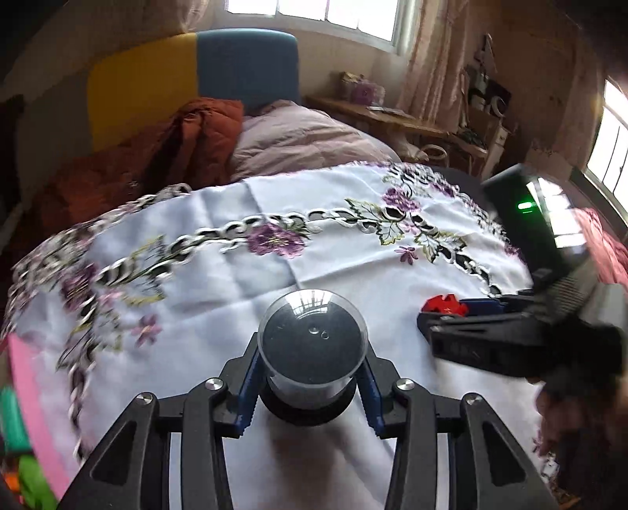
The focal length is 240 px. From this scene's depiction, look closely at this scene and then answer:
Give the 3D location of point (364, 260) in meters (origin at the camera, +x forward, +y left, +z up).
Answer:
(0.243, -0.057, 0.014)

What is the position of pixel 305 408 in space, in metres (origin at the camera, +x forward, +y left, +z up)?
(0.102, 0.002, -0.064)

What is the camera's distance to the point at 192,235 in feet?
0.779

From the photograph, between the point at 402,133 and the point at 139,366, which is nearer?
the point at 139,366

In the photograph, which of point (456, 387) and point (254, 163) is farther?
point (254, 163)

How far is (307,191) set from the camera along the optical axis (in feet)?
1.056

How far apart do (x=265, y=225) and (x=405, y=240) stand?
16.5cm

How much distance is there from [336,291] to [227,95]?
77.3cm

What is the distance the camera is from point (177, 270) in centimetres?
20.3

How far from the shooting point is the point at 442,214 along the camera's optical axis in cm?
33.6

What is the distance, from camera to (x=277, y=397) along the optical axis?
103 millimetres

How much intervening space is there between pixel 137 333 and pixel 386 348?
20.1 cm

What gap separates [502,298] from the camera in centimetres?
16.4

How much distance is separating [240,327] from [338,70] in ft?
4.548

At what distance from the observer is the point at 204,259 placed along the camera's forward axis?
21.7 cm

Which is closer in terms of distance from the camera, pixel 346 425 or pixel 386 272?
pixel 346 425

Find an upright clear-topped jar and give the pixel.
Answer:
(313, 344)

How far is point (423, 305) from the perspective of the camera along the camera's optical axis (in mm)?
203
